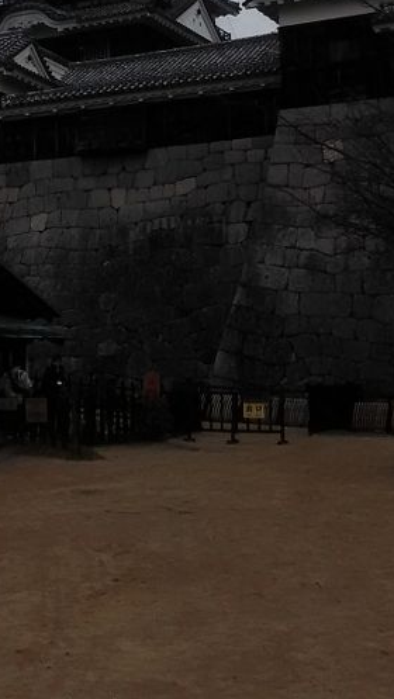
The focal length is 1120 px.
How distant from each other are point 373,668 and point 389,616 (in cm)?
111

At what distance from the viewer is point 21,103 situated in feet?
91.3

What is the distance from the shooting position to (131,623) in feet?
23.6

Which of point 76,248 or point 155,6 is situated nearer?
point 76,248

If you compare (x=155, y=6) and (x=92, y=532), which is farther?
(x=155, y=6)

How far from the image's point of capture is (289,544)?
964 centimetres

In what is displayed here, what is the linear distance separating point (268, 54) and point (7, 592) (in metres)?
20.3

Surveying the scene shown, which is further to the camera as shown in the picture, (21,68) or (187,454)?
(21,68)

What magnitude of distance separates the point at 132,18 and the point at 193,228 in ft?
31.4

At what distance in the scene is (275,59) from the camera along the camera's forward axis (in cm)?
2558

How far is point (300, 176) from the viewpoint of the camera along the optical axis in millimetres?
24793

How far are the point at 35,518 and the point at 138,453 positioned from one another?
5.89m

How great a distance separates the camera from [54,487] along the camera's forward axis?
1341cm

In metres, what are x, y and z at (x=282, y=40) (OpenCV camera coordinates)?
(1.95, -6.96, 24.85)

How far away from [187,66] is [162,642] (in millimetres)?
22672

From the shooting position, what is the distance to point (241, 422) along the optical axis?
831 inches

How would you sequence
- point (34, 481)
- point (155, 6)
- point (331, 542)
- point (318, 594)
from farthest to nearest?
point (155, 6) → point (34, 481) → point (331, 542) → point (318, 594)

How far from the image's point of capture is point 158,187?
1065 inches

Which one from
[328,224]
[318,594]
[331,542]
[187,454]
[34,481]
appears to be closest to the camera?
[318,594]

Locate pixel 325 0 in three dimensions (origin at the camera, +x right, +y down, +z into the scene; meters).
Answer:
(2.84, -7.58, 23.95)

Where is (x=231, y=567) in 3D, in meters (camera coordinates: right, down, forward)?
(0.25, 1.61, 8.80)

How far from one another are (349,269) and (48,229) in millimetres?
8150

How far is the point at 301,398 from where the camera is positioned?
2258cm
